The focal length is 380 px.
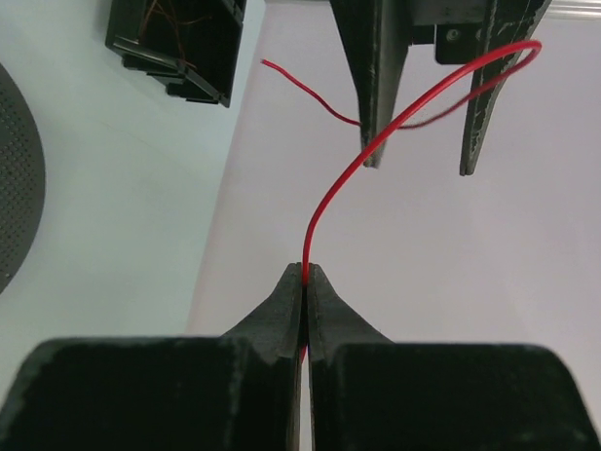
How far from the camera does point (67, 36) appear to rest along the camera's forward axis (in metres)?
0.355

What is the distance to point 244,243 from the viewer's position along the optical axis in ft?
2.340

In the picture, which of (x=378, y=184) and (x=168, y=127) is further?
(x=378, y=184)

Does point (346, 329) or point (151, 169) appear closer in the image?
point (346, 329)

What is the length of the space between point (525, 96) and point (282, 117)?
0.451 metres

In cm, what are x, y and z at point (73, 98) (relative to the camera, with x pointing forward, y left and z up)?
(37.1, 22.1, 12.3)

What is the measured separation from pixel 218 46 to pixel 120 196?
0.246 metres

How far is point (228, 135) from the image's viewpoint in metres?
0.726

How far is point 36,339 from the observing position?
37.3 centimetres

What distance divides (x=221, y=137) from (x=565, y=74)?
2.086ft

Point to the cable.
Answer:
[355,164]

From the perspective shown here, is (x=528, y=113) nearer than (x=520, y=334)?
No

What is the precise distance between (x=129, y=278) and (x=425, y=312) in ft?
1.512

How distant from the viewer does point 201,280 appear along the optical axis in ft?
2.330

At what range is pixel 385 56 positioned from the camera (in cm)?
15.2

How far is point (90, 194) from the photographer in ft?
1.354

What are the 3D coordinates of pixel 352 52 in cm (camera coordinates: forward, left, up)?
(14.8, -2.0, 6.8)

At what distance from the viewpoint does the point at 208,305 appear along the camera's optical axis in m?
0.700
